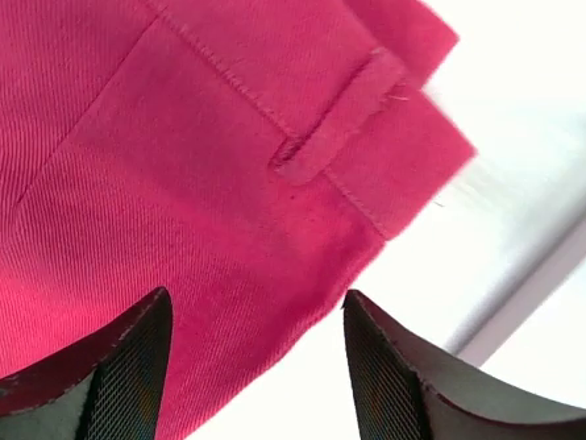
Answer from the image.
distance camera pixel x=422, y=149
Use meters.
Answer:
Depth: 0.169 meters.
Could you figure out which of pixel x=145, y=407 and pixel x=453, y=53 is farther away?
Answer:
That would be pixel x=453, y=53.
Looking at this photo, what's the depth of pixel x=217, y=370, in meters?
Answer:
The camera is 0.192 meters from pixel x=217, y=370.
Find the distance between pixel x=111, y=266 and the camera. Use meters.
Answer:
Maybe 0.180 meters.
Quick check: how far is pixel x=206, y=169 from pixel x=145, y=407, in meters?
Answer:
About 0.081 meters apart.
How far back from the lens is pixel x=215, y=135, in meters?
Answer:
0.165 meters or so.
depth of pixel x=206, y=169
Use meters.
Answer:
It's roughly 0.170 meters from the lens.
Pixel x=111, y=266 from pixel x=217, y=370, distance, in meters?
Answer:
Looks like 0.056 meters.
